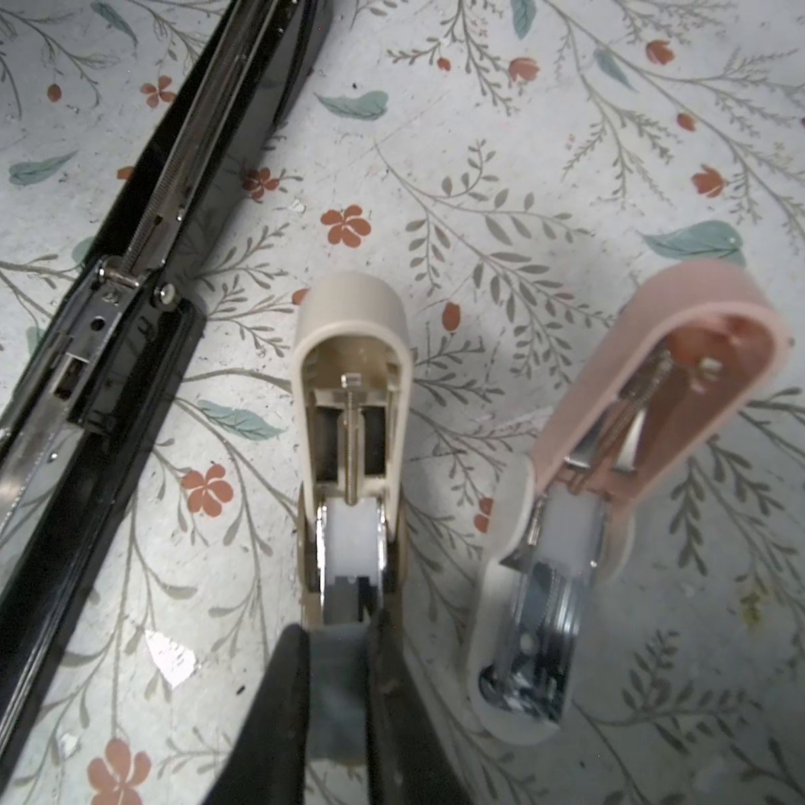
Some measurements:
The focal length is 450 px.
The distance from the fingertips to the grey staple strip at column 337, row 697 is 0.014 m.
